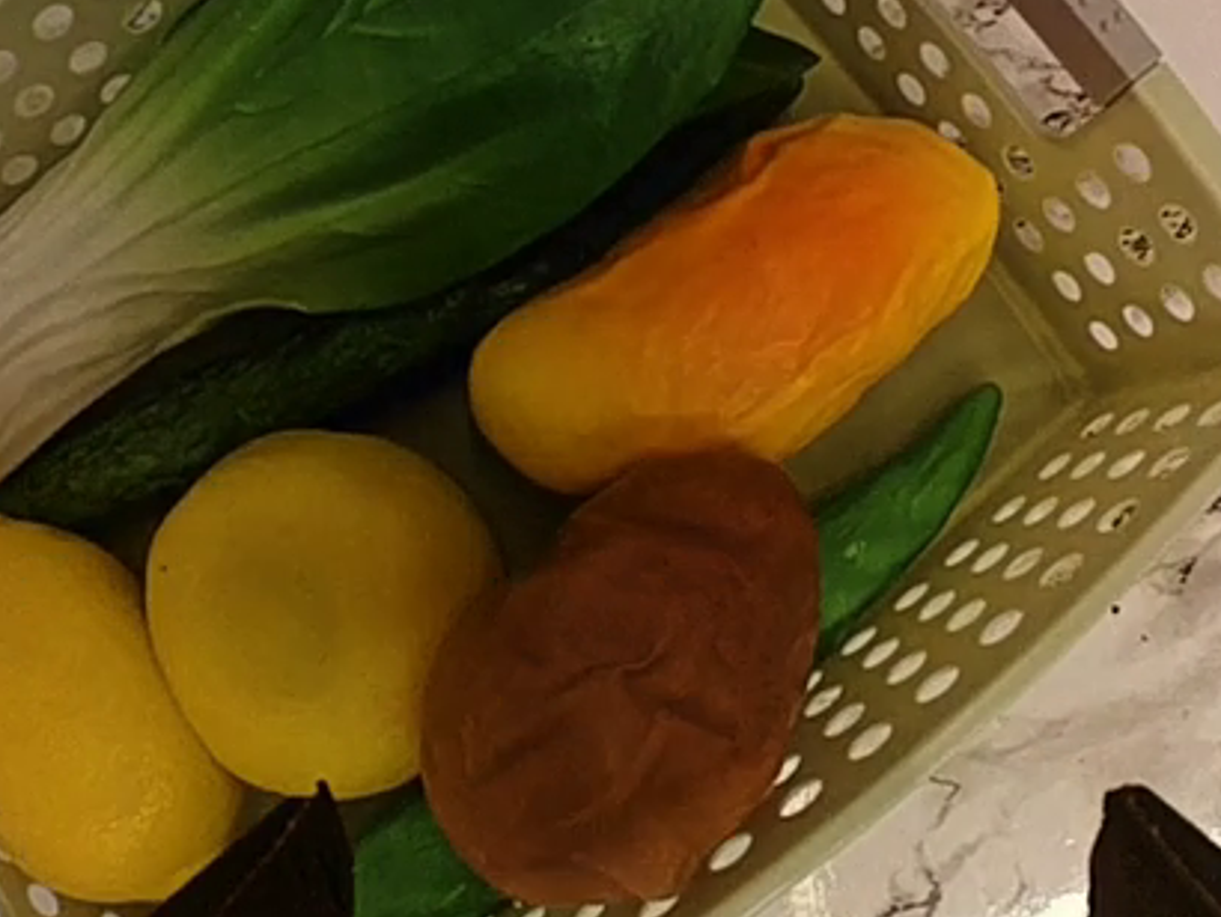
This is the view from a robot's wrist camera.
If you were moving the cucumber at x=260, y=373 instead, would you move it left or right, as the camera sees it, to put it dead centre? right
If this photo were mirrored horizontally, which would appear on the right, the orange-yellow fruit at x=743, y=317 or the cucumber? the cucumber
